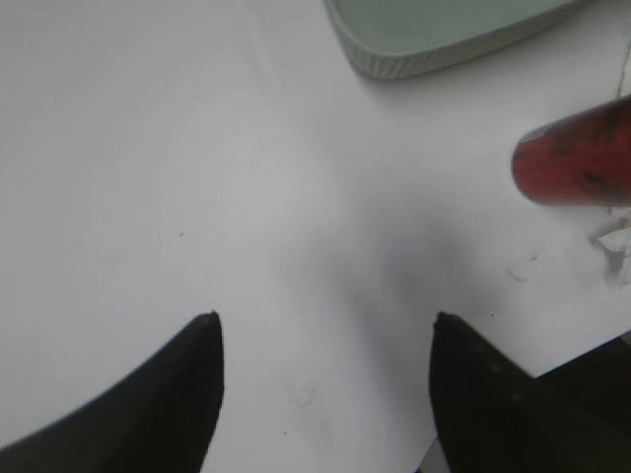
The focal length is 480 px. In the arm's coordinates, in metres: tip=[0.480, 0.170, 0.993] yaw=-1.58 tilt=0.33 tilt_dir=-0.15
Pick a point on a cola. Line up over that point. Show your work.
Cola: at (575, 166)
Where the gripper would land: (304, 252)
Error right in the picture ≈ 0.138 m
Error up in the picture ≈ 0.055 m
Picture right, in the arm's axes = (cos(yaw), sin(yaw)) = (cos(-1.58), sin(-1.58)) = (-0.009, -1.000)
Picture up, in the arm's axes = (-sin(yaw), cos(yaw)) = (1.000, -0.009)
Move = error right × picture right + error up × picture up = 0.138 × (-0.009, -1.000) + 0.055 × (1.000, -0.009) = (0.054, -0.138) m
Goal = tip + move = (0.480, 0.170) + (0.054, -0.138) = (0.534, 0.032) m
Length of the move = √(0.054² + (-0.138)²) = 0.148 m
Lined up already (within 0.02 m)? 0.148 ≥ 0.02, so no
